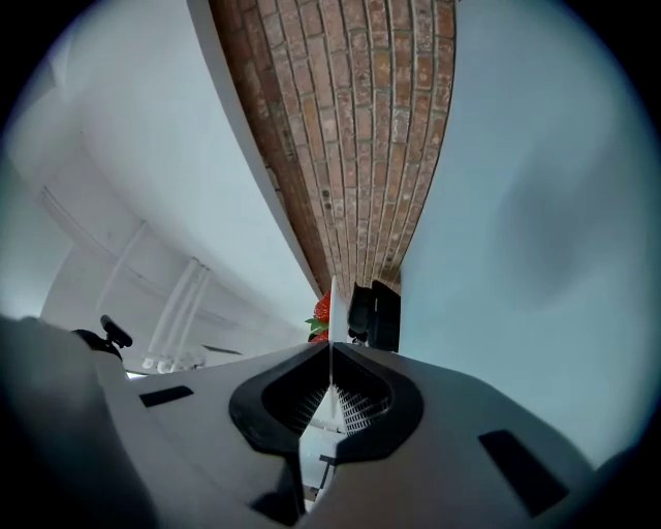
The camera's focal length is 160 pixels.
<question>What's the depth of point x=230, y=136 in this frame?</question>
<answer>36 cm</answer>
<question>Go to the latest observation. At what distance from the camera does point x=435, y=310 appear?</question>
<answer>42 cm</answer>
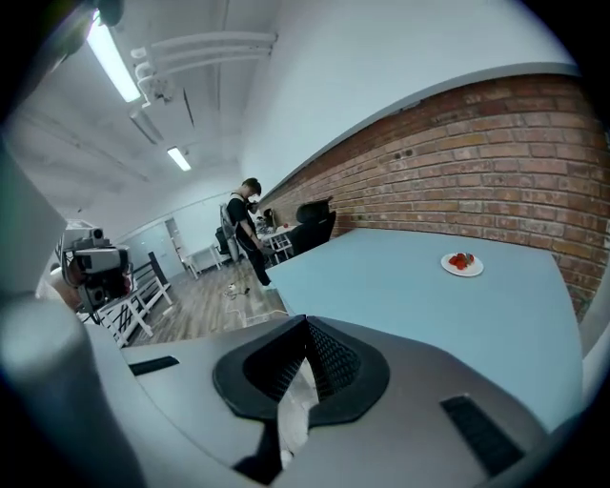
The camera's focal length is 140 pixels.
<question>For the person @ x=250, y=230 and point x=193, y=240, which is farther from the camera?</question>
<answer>point x=193, y=240</answer>
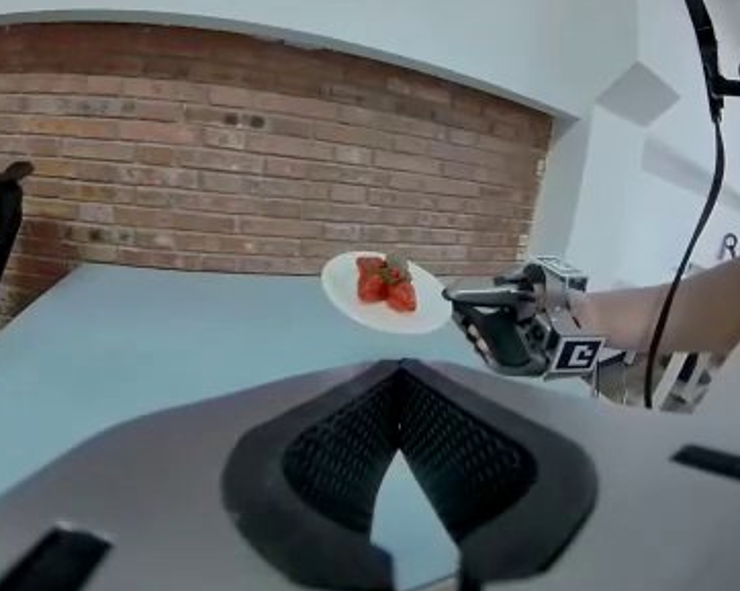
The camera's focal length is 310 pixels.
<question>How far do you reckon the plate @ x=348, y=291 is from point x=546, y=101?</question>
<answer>92 cm</answer>
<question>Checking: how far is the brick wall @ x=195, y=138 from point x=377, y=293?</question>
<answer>71 cm</answer>
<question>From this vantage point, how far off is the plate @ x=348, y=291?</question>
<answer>33 cm</answer>
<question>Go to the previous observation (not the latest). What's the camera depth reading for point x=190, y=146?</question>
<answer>211 cm</answer>
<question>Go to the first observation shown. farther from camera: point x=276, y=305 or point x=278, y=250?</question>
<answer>point x=276, y=305</answer>
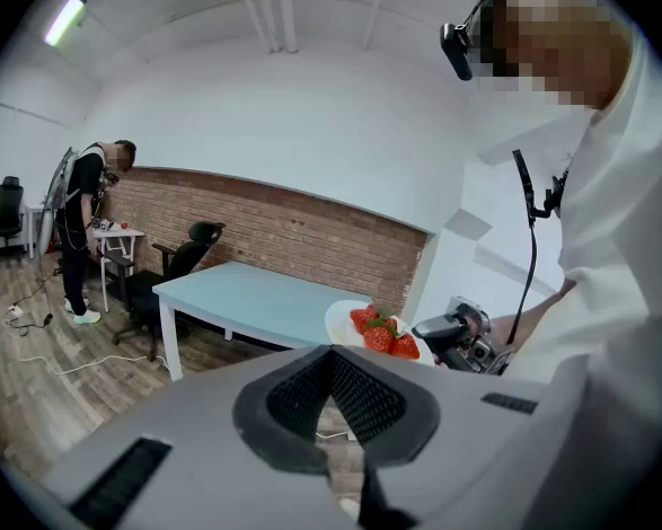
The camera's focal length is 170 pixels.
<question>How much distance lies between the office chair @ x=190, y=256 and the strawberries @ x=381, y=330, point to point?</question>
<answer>117 cm</answer>
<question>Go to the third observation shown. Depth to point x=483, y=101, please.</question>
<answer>83 cm</answer>
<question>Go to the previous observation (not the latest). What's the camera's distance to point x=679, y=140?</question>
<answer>104 cm</answer>
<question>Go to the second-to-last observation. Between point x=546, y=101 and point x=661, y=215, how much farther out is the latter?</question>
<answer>49 cm</answer>
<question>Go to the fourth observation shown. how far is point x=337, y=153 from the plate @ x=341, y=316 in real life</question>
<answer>122 cm</answer>
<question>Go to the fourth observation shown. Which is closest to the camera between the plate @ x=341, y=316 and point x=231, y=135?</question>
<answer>the plate @ x=341, y=316</answer>
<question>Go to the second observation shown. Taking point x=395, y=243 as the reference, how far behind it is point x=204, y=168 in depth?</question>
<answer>253 cm</answer>
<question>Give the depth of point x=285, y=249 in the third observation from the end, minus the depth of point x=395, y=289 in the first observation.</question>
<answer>85 cm</answer>
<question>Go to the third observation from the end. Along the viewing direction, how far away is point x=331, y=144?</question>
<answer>88 cm</answer>
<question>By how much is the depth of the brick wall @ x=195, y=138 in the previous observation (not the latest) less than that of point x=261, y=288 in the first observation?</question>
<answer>100 cm</answer>
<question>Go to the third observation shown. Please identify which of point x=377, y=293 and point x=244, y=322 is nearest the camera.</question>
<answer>point x=377, y=293</answer>
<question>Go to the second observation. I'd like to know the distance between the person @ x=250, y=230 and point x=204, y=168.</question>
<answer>333 cm</answer>
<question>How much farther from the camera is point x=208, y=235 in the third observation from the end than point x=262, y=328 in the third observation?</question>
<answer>303 cm</answer>
